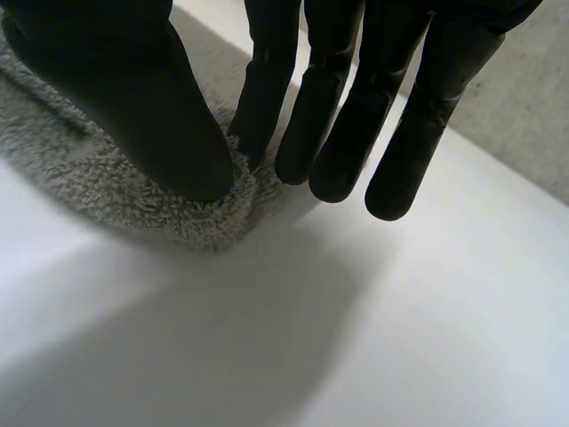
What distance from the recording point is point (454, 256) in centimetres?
34.1

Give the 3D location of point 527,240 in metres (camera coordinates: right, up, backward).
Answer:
(0.292, -0.036, -0.412)

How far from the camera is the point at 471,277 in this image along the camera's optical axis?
324 mm

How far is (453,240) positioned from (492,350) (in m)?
0.12

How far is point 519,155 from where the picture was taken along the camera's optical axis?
56.0cm

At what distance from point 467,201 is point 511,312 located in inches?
6.45

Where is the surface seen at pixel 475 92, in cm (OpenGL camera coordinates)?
(32.0, 19.4, -57.3)

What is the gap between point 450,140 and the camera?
21.88 inches

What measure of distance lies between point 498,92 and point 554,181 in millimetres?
165

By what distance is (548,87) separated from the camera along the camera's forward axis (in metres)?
0.52

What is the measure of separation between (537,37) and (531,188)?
221mm

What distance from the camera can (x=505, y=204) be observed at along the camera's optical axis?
0.47 m

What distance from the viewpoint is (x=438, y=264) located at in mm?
324

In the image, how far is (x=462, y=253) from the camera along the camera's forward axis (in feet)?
1.14

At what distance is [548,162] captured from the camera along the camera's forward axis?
1.771 ft

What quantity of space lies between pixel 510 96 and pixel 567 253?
0.26 meters

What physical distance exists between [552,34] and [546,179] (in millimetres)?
212

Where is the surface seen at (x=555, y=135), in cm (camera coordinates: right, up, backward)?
(41.6, 11.4, -52.7)
